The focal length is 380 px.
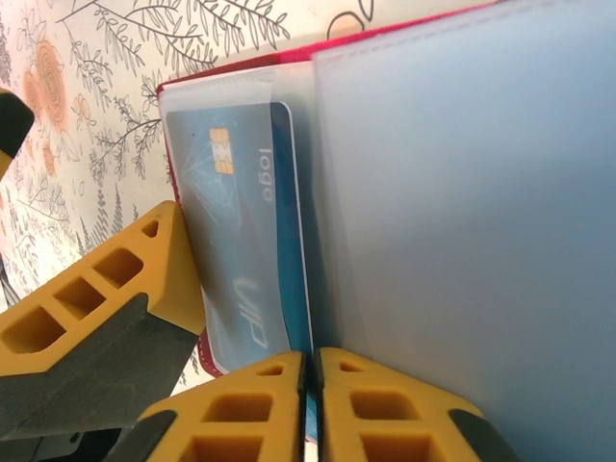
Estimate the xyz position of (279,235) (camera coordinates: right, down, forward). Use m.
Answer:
(-0.007, 0.001, 0.090)

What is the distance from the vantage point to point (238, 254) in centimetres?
10.2

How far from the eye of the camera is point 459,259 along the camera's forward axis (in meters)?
0.066

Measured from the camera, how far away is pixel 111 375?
0.091 metres

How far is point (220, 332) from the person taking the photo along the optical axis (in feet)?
0.403

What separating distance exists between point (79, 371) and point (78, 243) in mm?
183

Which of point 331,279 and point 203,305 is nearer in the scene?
point 331,279

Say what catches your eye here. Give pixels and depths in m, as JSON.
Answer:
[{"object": "raised translucent pocket page", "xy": [462, 192], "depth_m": 0.063}]

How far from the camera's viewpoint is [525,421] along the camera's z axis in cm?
6.5

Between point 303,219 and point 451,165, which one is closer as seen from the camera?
point 451,165

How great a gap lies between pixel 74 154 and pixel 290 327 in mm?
174

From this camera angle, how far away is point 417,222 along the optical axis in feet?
0.233

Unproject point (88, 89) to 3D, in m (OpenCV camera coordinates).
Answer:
(-0.100, -0.063, 0.169)

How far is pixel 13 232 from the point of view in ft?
1.287

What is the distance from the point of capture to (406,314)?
79mm

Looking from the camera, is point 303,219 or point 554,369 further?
point 303,219

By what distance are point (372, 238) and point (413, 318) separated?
0.018 metres

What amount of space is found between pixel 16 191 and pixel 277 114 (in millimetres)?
358
